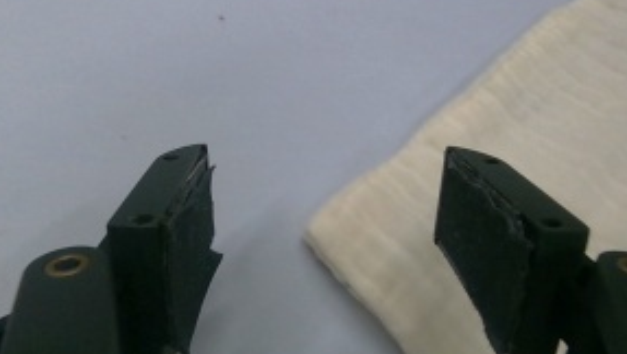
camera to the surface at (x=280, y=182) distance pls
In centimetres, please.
13.9cm
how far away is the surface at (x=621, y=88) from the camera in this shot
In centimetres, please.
17.3cm
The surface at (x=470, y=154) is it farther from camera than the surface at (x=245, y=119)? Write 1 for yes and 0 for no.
0
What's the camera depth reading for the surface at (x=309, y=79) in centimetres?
16.1cm
